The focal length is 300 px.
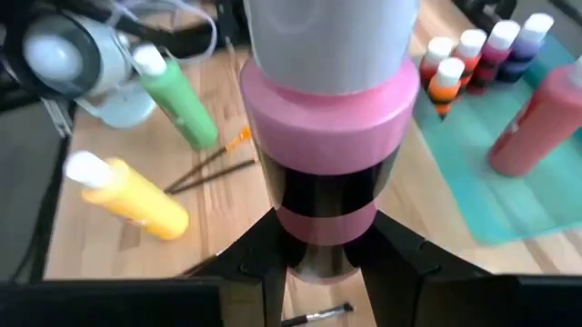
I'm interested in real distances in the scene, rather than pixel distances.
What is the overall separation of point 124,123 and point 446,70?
498mm

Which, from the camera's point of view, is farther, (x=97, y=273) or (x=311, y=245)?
(x=97, y=273)

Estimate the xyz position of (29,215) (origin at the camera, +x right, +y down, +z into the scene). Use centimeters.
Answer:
(-40.6, 7.9, 44.2)

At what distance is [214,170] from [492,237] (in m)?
0.366

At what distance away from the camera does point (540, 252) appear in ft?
1.041

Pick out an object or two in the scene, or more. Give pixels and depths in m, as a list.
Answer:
- pink paint bottle [329,145]: 0.051 m
- red bottle [536,113]: 0.281 m
- green tray [482,182]: 0.365 m

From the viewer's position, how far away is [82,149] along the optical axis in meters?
0.496

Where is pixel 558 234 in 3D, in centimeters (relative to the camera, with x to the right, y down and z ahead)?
(29.0, 7.9, 32.4)

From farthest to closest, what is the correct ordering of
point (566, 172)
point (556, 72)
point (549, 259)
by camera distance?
point (566, 172)
point (549, 259)
point (556, 72)

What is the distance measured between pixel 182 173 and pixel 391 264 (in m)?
0.417

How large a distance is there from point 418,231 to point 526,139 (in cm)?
14.9

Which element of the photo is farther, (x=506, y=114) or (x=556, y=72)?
(x=506, y=114)

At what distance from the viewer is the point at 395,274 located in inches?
2.76

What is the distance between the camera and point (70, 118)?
1.748 feet

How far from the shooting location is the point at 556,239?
321mm

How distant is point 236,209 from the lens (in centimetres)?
39.7

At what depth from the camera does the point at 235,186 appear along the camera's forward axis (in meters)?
0.415

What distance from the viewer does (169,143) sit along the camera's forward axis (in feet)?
1.549
